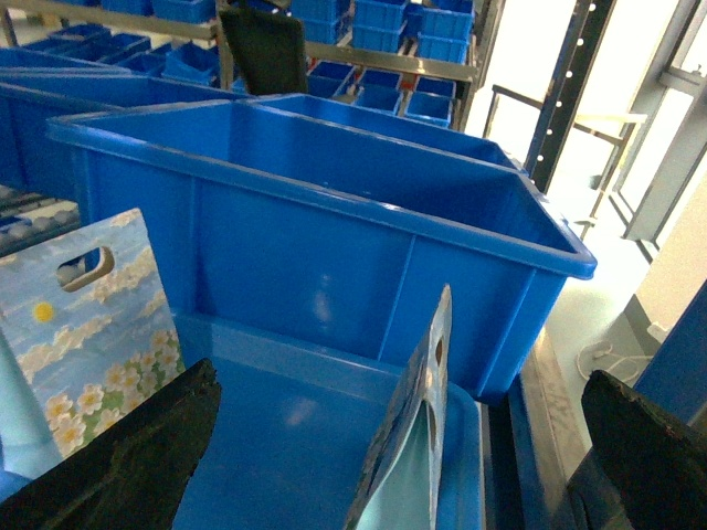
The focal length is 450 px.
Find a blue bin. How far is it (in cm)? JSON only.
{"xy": [317, 240], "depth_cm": 36.2}
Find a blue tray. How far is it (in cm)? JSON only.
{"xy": [303, 409], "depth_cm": 37.8}
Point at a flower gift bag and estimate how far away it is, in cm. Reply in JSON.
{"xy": [90, 342], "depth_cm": 27.5}
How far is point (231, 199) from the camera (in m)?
0.359
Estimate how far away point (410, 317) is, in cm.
37.7
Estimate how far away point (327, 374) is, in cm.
40.3
